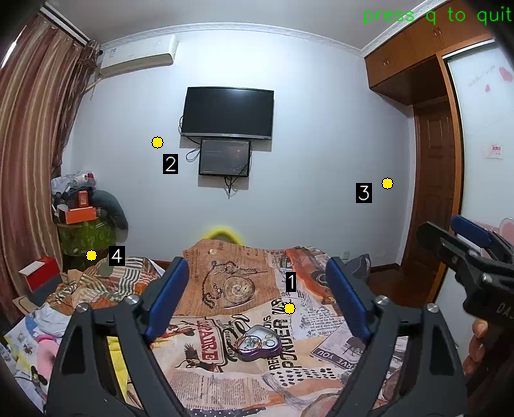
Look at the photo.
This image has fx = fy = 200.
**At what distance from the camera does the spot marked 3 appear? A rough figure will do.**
178 centimetres

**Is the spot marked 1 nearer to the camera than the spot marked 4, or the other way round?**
the spot marked 1

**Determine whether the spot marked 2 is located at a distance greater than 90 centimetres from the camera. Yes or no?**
yes

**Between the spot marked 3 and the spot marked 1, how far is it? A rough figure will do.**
188 centimetres

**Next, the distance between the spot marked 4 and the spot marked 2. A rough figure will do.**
106 centimetres

